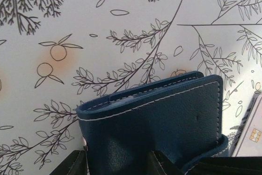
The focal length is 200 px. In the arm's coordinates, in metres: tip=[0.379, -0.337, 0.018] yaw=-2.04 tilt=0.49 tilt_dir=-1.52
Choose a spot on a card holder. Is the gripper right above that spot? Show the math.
Card holder: at (157, 117)
Where the gripper would land: (117, 161)
Offset right in the picture ≈ 0.016 m
Offset up in the picture ≈ 0.022 m
Picture right, in the arm's axes = (cos(yaw), sin(yaw)) = (cos(-2.04), sin(-2.04)) = (-0.452, -0.892)
Picture up, in the arm's axes = (-sin(yaw), cos(yaw)) = (0.892, -0.452)
Move = offset right × picture right + offset up × picture up = 0.016 × (-0.452, -0.892) + 0.022 × (0.892, -0.452) = (0.012, -0.024) m
Target = tip + move = (0.379, -0.337) + (0.012, -0.024) = (0.391, -0.361) m
Distance to move = √(0.012² + (-0.024)²) = 0.027 m
Lined up (within 0.02 m)? 0.027 ≥ 0.02, so no
